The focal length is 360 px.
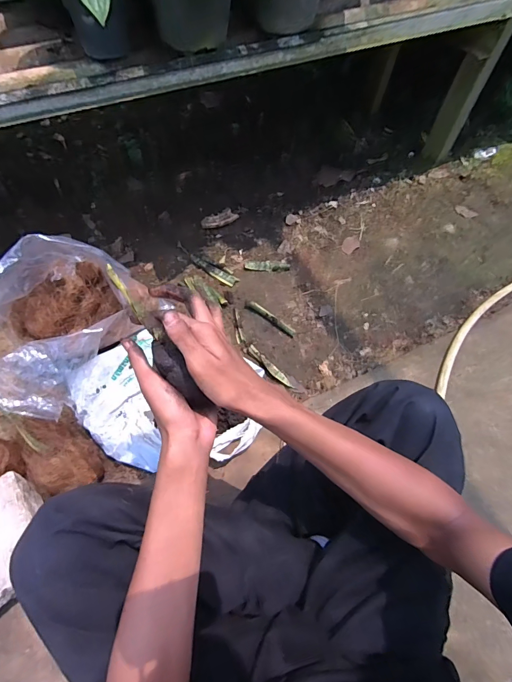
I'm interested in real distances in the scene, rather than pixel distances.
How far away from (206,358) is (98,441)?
474 millimetres

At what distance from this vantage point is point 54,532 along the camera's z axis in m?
0.304

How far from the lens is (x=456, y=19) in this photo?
95.5 centimetres

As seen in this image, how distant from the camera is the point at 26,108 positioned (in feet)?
2.161

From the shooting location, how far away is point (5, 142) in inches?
51.08

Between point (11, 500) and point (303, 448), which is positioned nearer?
point (303, 448)

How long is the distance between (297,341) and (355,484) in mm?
526

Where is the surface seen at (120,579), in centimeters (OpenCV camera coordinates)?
(-13.3, 23.4, 32.5)

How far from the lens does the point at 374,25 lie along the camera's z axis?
2.834 feet

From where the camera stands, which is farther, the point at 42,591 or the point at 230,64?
the point at 230,64

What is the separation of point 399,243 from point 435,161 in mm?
426

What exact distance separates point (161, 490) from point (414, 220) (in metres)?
1.100

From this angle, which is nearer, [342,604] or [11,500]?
[342,604]

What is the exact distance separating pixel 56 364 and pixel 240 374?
432 millimetres

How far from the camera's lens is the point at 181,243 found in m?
1.060

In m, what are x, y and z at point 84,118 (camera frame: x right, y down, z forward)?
(-0.641, -0.817, 1.381)

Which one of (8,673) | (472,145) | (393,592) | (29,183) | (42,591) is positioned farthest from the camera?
(472,145)

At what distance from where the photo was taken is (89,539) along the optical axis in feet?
1.048

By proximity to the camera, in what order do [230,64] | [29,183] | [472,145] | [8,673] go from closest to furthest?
[8,673] < [230,64] < [29,183] < [472,145]

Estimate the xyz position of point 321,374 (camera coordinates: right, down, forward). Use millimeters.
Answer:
(148, 81, 826)

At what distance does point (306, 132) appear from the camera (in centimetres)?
143.9

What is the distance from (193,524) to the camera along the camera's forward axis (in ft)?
1.113

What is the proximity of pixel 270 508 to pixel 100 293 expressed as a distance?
541 millimetres
